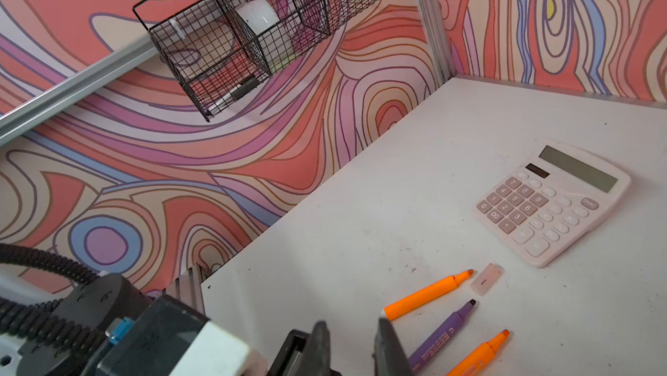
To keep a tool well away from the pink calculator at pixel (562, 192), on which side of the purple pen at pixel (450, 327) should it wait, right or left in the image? left
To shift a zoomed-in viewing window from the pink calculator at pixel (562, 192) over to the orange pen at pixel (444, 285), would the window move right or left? left
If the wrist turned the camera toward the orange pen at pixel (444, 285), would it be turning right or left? right
